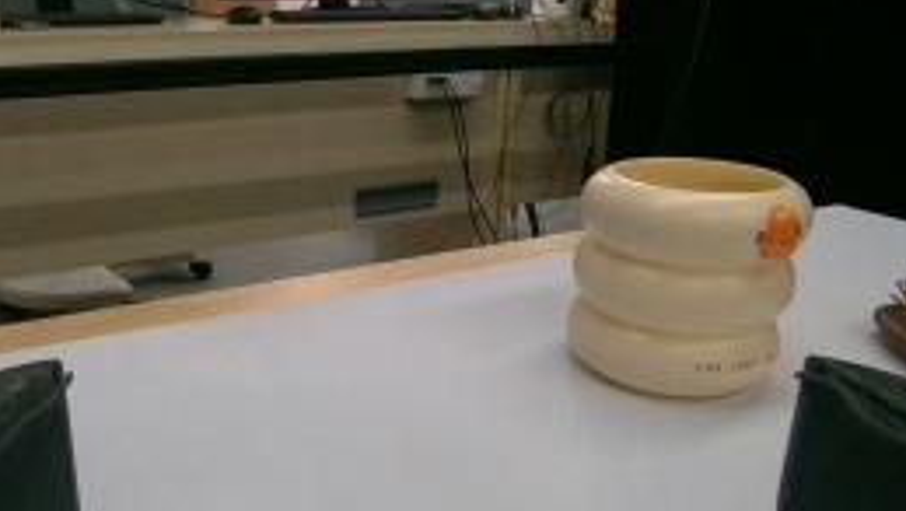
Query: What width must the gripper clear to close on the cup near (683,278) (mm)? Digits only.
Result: 98
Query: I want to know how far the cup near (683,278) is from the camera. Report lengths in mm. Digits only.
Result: 338
